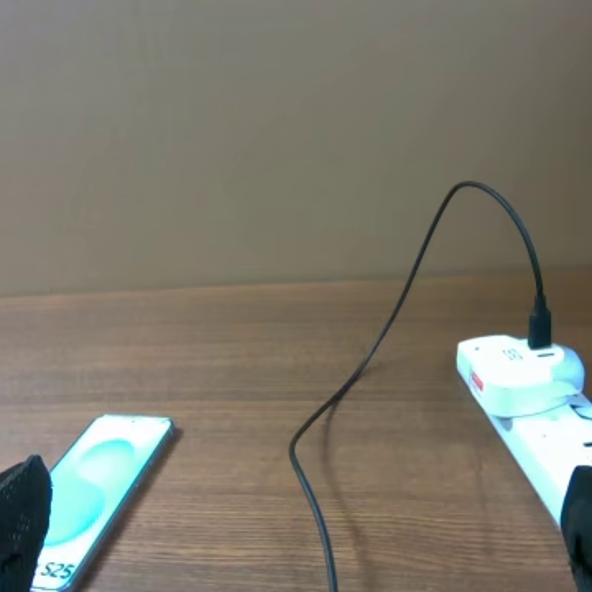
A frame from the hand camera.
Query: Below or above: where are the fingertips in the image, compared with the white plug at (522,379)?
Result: In the image, the fingertips are below the white plug at (522,379).
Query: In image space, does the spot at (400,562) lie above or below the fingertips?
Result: The spot at (400,562) appears below the fingertips in the 2D image.
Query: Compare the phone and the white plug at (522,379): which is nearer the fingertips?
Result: The jaws are nearer to one of the phone and the white plug at (522,379), namely the white plug.
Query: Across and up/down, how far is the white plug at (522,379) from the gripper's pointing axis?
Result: The in-plane displacement from the gripper axis to the white plug at (522,379) amounts to 13.6 cm right and 12.0 cm down.
